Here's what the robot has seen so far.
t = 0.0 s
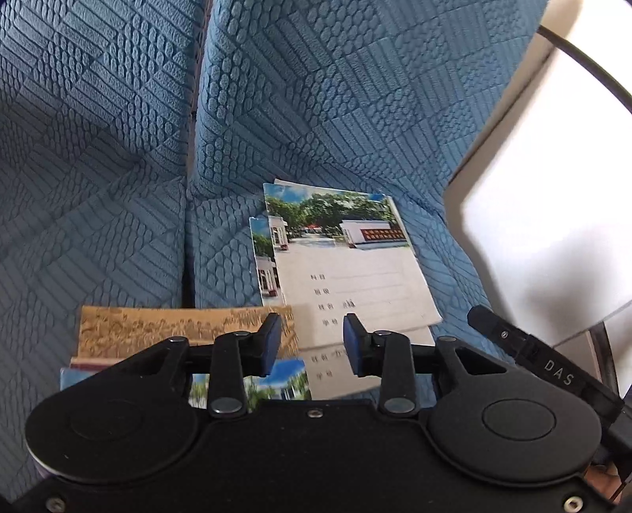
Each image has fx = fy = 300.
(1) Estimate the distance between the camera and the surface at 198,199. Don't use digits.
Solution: Thirty-two centimetres
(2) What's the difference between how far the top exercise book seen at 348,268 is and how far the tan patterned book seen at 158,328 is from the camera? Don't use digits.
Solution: Ten centimetres
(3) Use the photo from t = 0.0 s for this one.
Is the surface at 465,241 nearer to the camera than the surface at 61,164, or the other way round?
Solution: The surface at 61,164
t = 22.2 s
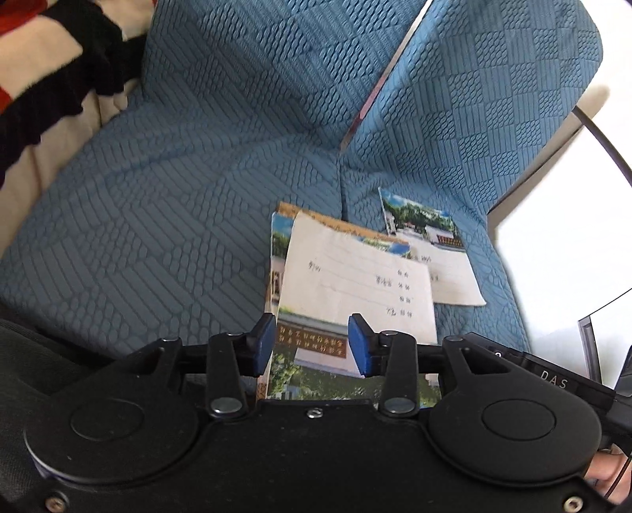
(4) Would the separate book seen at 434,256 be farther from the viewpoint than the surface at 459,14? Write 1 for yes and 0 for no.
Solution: 1
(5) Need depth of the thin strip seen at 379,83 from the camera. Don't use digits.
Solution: Thirty-eight centimetres
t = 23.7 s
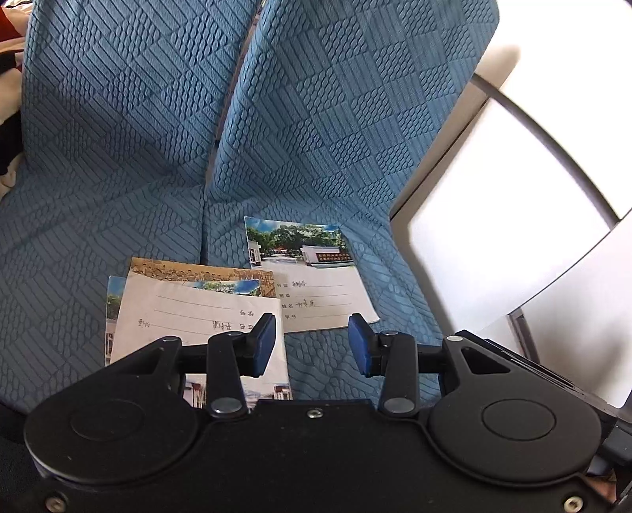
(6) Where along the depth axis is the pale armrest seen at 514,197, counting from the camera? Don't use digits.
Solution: Forty-three centimetres
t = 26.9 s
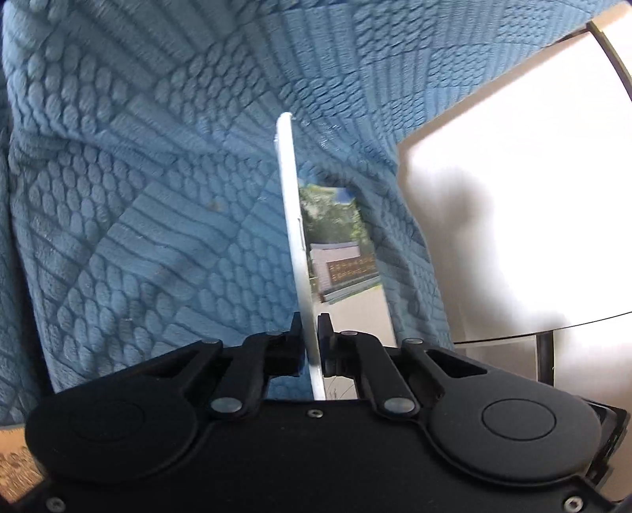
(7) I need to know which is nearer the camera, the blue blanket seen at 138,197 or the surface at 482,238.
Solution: The blue blanket seen at 138,197
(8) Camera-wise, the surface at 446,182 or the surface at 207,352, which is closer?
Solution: The surface at 207,352
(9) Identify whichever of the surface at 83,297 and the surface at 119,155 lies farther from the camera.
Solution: The surface at 119,155
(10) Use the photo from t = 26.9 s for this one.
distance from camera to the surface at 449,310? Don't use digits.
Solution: Forty-one centimetres
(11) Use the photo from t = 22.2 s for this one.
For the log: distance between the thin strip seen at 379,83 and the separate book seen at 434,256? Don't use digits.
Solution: Twenty-eight centimetres
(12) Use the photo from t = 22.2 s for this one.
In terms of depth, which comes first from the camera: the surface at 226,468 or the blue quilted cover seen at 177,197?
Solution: The surface at 226,468
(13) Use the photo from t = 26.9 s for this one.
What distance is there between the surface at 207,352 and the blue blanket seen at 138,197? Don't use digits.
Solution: Eleven centimetres
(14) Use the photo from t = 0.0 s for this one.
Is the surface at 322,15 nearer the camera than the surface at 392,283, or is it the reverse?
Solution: The surface at 322,15
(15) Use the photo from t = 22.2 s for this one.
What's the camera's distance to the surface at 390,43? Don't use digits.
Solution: Thirty-three centimetres
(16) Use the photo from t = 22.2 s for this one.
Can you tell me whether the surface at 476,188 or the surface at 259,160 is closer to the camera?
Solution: The surface at 259,160
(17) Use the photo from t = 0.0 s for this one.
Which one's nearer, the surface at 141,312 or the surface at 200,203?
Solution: The surface at 141,312
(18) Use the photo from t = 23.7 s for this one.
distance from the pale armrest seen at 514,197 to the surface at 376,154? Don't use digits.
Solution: Twenty-seven centimetres
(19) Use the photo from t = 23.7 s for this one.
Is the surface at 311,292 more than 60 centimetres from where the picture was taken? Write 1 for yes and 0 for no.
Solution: 0
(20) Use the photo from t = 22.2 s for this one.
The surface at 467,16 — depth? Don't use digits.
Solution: Twenty-seven centimetres
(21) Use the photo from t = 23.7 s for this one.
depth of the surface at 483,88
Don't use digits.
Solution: Forty-eight centimetres
